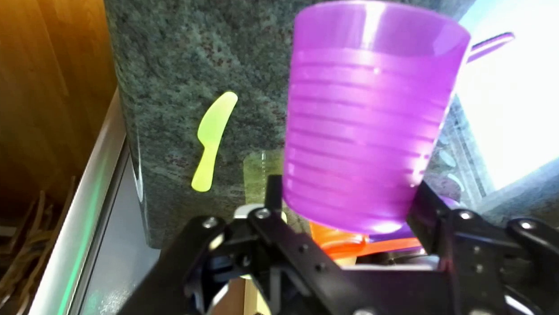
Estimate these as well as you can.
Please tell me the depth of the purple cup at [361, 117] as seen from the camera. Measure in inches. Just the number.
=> 4.6
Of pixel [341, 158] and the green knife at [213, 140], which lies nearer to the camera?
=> pixel [341, 158]
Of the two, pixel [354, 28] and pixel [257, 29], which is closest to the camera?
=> pixel [354, 28]
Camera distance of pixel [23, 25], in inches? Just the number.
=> 50.9
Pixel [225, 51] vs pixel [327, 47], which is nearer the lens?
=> pixel [327, 47]
